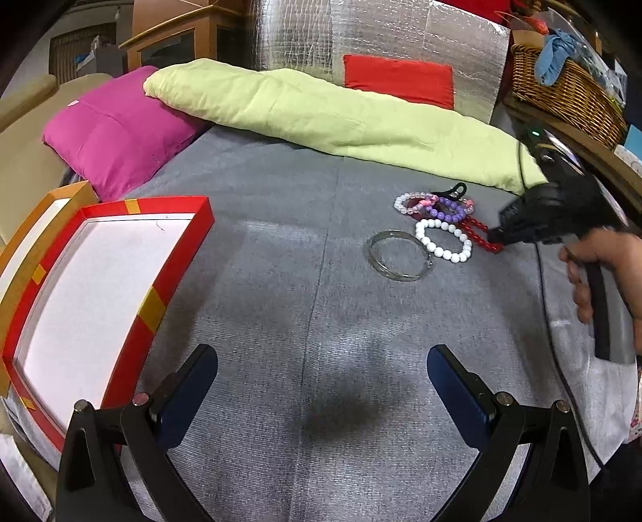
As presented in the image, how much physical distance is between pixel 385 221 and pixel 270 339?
0.177 meters

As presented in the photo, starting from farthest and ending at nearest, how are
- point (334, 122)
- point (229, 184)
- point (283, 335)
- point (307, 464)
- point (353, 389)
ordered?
1. point (334, 122)
2. point (229, 184)
3. point (283, 335)
4. point (353, 389)
5. point (307, 464)

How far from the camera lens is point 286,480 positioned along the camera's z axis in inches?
4.13

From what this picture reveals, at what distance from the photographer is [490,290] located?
0.658 ft

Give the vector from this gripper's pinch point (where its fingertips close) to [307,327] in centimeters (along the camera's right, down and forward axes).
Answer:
(-0.9, 0.2, 4.1)

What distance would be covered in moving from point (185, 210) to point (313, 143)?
0.244 m

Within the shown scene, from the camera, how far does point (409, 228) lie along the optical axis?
0.256m

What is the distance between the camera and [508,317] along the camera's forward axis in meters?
0.180

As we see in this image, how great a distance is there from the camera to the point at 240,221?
247mm

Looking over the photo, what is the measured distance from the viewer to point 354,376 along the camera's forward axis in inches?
5.90

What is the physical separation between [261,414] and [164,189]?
0.329m

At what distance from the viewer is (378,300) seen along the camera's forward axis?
0.622ft

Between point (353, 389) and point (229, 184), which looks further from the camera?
point (229, 184)

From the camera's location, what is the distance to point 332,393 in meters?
0.142

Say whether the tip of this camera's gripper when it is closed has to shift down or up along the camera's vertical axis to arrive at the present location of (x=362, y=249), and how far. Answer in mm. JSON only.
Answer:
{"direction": "up", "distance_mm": 60}

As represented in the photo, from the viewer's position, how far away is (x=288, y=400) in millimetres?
137

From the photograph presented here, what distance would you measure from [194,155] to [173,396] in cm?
43.3

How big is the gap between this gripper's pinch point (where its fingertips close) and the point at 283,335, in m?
0.045

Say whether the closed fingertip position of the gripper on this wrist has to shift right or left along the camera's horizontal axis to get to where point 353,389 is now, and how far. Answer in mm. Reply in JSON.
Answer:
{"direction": "right", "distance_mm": 21}

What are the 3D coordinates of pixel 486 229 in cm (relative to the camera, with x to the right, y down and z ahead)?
(21.4, -6.0, 26.3)

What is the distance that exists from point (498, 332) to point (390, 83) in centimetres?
86.3

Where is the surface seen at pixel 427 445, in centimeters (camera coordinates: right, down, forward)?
(6.8, 10.8, 11.8)

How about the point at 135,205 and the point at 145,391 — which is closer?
the point at 145,391

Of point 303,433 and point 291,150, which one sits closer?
point 303,433

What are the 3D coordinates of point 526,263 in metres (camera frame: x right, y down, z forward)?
(0.263, -0.016, 0.234)

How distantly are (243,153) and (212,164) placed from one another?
58 millimetres

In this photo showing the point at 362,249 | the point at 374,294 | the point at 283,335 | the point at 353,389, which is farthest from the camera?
the point at 362,249
